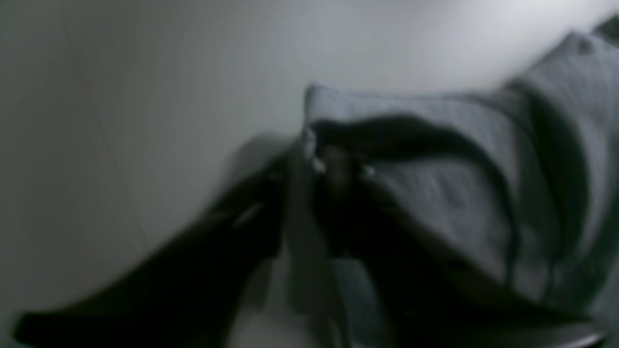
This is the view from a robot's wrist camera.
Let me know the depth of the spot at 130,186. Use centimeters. 15.0 cm
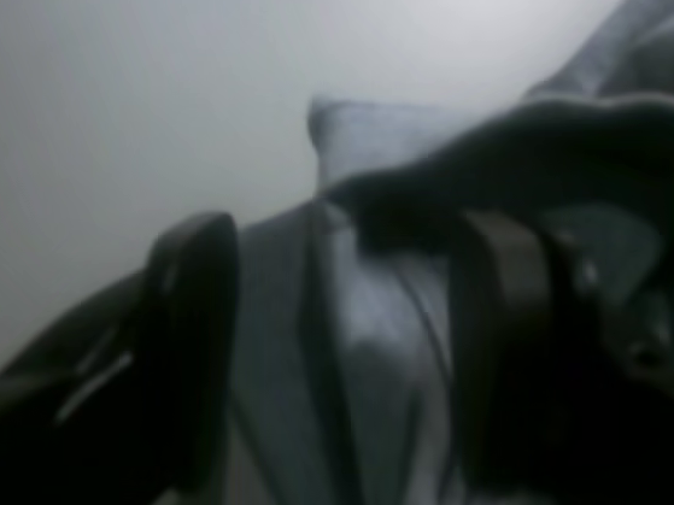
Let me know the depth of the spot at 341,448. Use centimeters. 14.4 cm
